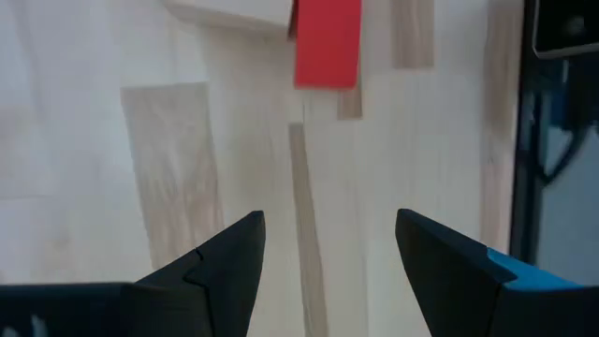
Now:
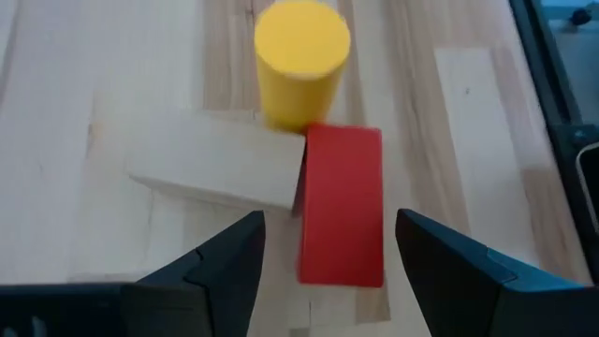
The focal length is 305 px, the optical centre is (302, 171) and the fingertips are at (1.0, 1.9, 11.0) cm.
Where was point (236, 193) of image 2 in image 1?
[243, 14]
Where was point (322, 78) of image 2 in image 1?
out of view
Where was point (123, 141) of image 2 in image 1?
out of view
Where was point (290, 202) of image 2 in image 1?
[286, 23]
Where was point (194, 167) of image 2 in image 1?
out of view
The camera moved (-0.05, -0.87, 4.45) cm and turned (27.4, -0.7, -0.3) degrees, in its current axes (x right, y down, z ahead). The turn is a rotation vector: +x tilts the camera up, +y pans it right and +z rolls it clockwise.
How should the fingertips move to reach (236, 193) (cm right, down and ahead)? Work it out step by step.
Same point in image 1: (243, 14)
Lens distortion: small, but there's too little parallax to triangulate reliably
Depth ≈ 11.0 cm
Right of the camera = (x - centre x) · depth / focal length = (236 - 302) · 11.0 / 305 = -2.4 cm
Down from the camera = (y - centre y) · depth / focal length = (193 - 171) · 11.0 / 305 = 0.8 cm
From the fingertips = (right, down, depth) - fingertips = (-2.4, 0.8, 11.0) - (1.0, 1.9, 11.0) = (-3.4, -1.1, 0.0) cm
Between the fingers? maybe
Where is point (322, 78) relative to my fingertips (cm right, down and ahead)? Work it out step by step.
Same point in image 1: out of view, so can't triangulate
Depth ≈ 9.3 cm
Right of the camera = (x - centre x) · depth / focal length = (322 - 302) · 9.3 / 305 = 0.6 cm
Down from the camera = (y - centre y) · depth / focal length = (78 - 171) · 9.3 / 305 = -2.8 cm
From the fingertips = (right, down, depth) - fingertips = (0.6, -2.8, 9.3) - (1.0, 1.9, 11.0) = (-0.4, -4.7, -1.7) cm
Between the fingers? no
